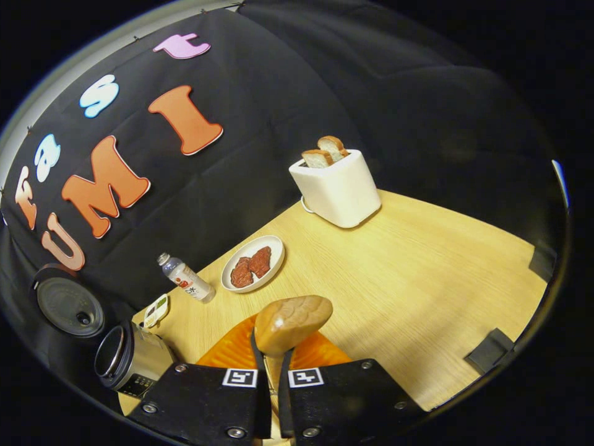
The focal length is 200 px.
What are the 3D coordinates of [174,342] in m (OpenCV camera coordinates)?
(-0.322, 0.378, 0.369)

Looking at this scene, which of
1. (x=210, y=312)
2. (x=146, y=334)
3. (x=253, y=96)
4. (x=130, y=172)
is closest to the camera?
(x=146, y=334)

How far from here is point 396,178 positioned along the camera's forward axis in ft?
2.584

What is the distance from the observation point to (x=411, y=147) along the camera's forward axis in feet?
2.022

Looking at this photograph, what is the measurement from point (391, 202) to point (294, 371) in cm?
45.4

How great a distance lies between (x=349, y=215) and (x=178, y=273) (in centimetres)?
43.7

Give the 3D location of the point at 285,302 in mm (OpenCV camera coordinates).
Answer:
(-5, 48, 98)

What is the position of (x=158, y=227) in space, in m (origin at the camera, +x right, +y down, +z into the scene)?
(-0.504, 0.017, 0.597)

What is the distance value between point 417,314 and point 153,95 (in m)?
0.963

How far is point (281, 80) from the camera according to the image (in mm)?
596

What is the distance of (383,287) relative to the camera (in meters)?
0.272

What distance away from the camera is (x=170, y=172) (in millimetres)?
561

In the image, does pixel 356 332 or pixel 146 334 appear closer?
pixel 356 332

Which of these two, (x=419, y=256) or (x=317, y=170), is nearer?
(x=419, y=256)

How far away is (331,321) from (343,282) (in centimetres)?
8.5

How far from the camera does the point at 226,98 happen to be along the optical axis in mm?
551

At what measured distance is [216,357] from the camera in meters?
0.073

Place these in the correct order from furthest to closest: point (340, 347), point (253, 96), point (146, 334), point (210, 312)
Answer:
point (253, 96)
point (210, 312)
point (146, 334)
point (340, 347)

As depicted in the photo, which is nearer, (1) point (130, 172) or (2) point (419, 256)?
(2) point (419, 256)

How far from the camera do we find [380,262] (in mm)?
319

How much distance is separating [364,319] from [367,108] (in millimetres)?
800

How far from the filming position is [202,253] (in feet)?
2.300

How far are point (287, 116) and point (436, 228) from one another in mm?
665
